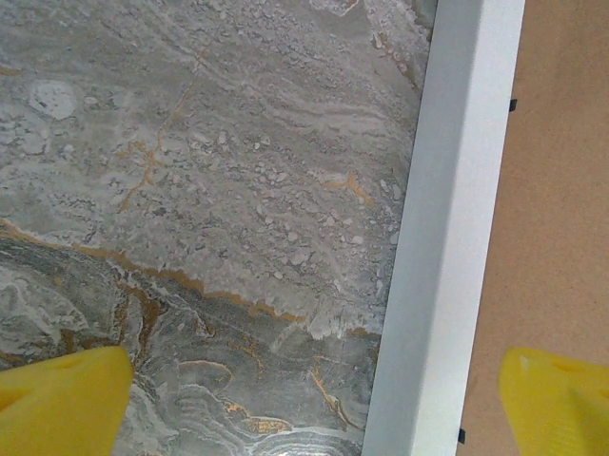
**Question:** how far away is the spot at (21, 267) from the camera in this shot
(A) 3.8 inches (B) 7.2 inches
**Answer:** A

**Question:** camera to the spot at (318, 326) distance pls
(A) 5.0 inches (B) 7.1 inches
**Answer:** A

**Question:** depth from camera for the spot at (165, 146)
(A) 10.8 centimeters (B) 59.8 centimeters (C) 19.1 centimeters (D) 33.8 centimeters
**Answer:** A

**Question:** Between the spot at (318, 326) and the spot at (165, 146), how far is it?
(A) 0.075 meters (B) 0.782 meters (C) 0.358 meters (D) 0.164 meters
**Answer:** A

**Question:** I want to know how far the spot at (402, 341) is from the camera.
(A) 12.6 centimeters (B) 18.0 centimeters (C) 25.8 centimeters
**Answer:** A

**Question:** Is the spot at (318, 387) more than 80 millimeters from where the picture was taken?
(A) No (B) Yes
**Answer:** B

